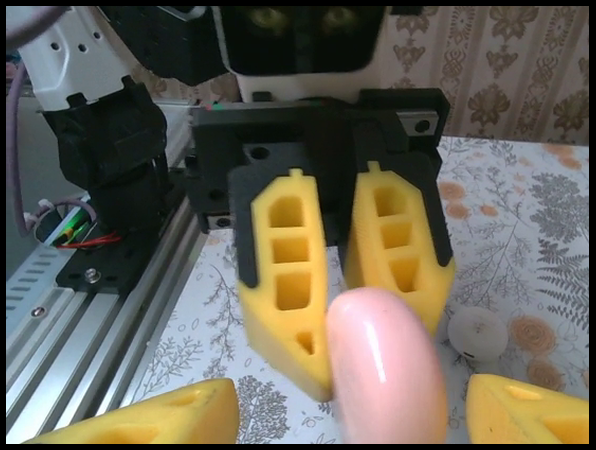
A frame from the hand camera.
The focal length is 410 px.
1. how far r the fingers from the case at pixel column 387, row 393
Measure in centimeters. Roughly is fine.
About 1 cm
